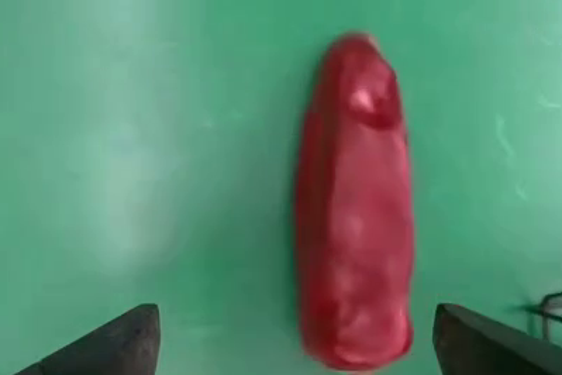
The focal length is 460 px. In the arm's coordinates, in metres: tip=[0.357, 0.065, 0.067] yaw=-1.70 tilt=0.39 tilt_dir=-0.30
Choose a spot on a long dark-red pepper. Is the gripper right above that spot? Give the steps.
Long dark-red pepper: pixel (352, 212)
Spot straight below the gripper: (278, 301)
Error right in the image ≈ 0.021 m
Error up in the image ≈ 0.033 m
Image right, in the arm's axes = (cos(yaw), sin(yaw)) = (cos(-1.70), sin(-1.70)) = (-0.129, -0.992)
Image up, in the arm's axes = (-sin(yaw), cos(yaw)) = (0.992, -0.129)
Move = error right × image right + error up × image up = 0.021 × (-0.129, -0.992) + 0.033 × (0.992, -0.129) = (0.030, -0.025) m
New position = tip + move = (0.357, 0.065) + (0.030, -0.025) = (0.387, 0.040) m
Length of the move = √(0.030² + (-0.025)²) = 0.039 m
Lined up (within 0.02 m)? 0.039 ≥ 0.02, so no
